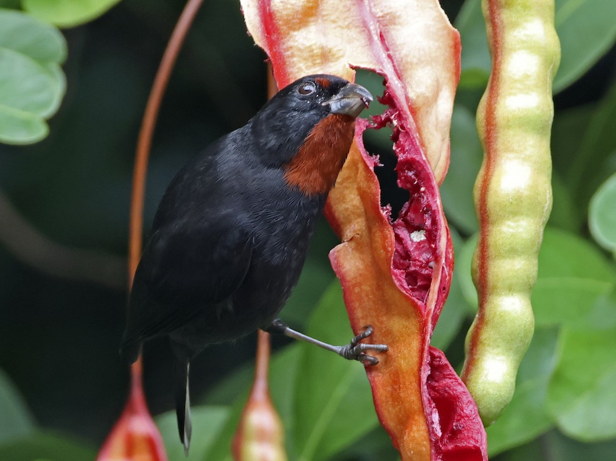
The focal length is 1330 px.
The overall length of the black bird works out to 12.1 centimetres.
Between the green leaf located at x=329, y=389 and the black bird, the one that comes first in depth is the black bird.
